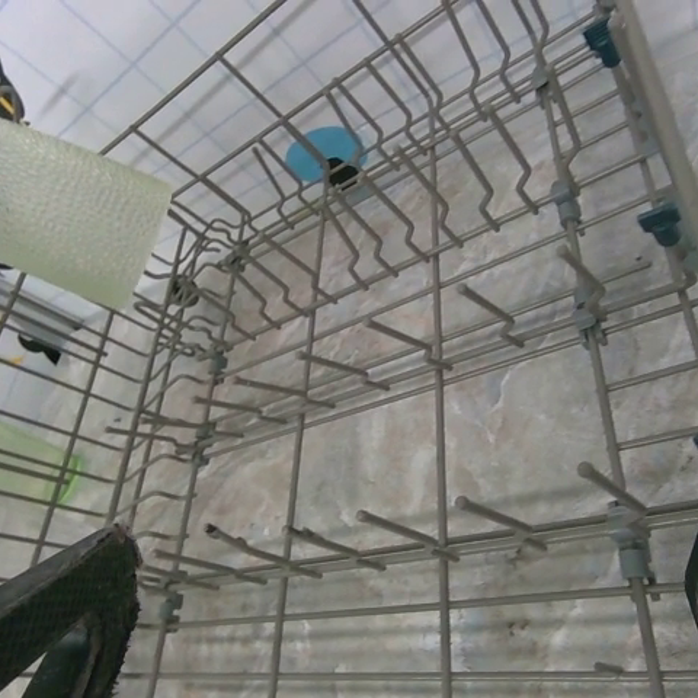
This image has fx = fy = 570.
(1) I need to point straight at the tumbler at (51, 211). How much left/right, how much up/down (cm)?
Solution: The offset is 17.4 cm left and 1.3 cm up.
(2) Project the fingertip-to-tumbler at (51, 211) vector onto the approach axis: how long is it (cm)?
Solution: Still 20.5 cm.
